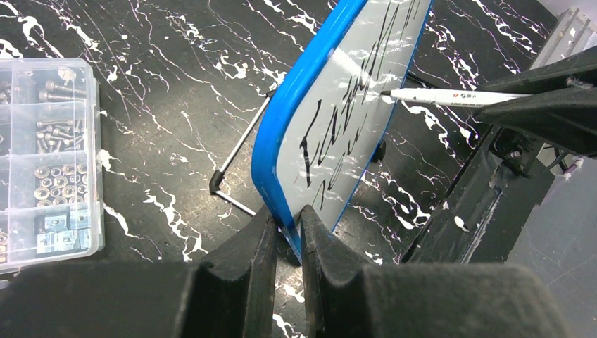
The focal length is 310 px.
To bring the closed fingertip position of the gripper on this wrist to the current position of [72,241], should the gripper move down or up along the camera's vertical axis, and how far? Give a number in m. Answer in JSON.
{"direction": "down", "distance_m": 0.047}

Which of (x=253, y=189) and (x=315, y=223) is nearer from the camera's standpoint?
(x=315, y=223)

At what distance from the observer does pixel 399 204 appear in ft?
1.330

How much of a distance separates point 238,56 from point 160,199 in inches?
8.17

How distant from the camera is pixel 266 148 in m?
0.078

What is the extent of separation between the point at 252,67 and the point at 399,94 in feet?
0.804

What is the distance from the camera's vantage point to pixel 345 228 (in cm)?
38.0

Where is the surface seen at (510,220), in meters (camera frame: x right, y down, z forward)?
(0.319, 0.070, 0.440)

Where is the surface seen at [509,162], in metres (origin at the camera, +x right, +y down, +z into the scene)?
(0.327, -0.015, 0.455)

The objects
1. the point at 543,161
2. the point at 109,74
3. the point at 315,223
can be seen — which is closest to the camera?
the point at 315,223

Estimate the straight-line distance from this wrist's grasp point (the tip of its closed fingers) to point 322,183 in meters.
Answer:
0.021

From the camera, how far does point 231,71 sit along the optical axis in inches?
15.48

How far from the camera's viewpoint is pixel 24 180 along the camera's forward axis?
282mm

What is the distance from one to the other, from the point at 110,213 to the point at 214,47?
0.238m

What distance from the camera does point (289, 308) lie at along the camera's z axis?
344 mm

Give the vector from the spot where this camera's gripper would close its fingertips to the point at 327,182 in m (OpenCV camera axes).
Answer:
(0.020, -0.013, 0.012)

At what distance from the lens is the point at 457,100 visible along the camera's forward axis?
0.201 meters

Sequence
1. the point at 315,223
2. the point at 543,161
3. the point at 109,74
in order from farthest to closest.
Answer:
1. the point at 543,161
2. the point at 109,74
3. the point at 315,223

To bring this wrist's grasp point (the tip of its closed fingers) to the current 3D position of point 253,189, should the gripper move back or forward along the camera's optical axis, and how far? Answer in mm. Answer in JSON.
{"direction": "forward", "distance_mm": 215}

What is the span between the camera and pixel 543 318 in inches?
1.18

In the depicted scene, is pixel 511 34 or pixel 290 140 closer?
pixel 290 140

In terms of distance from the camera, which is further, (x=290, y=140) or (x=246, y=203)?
(x=246, y=203)

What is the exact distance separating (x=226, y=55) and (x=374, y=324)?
0.415 m

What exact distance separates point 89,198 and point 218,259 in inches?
10.97

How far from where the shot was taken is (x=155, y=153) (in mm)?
348

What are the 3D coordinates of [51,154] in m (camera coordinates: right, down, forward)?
(-0.236, -0.017, 0.293)

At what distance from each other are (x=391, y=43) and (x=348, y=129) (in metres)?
0.049
